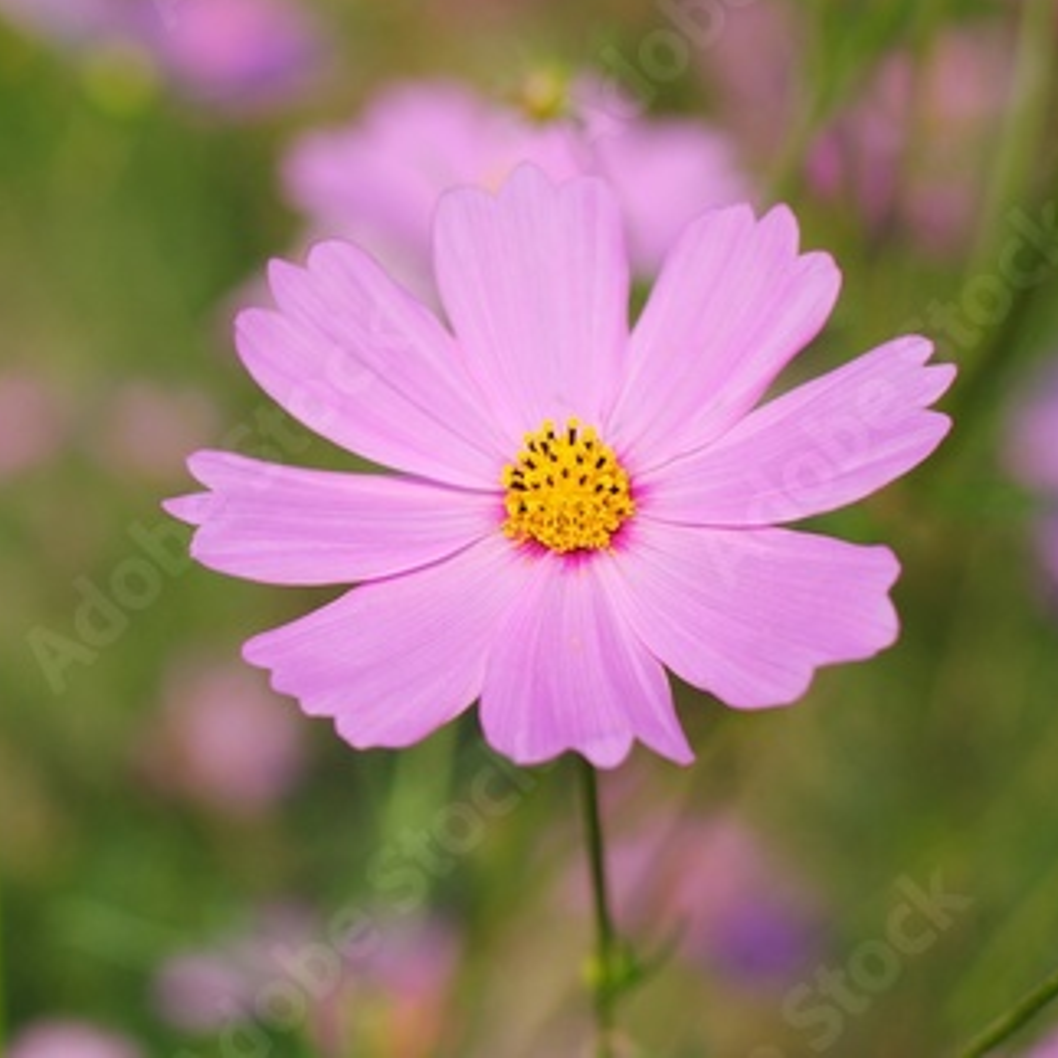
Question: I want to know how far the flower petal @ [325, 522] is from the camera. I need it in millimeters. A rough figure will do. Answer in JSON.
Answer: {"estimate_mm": 264}

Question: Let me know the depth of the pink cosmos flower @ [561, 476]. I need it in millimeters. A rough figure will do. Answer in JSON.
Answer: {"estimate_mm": 267}

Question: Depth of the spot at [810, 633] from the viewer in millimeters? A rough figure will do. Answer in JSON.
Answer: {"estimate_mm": 239}

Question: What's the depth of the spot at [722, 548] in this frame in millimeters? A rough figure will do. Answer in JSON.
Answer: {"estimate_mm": 256}

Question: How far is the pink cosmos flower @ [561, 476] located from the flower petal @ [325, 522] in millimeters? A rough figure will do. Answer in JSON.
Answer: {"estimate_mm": 23}

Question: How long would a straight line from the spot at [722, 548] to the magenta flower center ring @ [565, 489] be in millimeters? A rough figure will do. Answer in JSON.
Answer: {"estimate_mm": 17}

